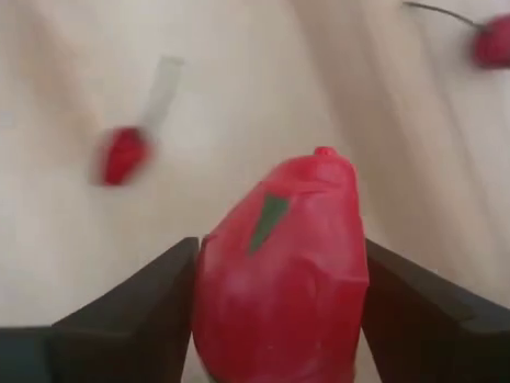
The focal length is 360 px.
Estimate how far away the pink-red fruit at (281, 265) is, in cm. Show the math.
Actual span ~ 4.3 cm
Edges: (197, 265), (366, 265)
Apparent span = 366 - 197 = 169 px
Depth = focal length * actual span / apparent span = 360 * 4.3 / 169 = 9.2 cm
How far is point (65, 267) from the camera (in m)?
0.18
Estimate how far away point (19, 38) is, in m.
0.17
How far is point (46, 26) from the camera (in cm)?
16.9
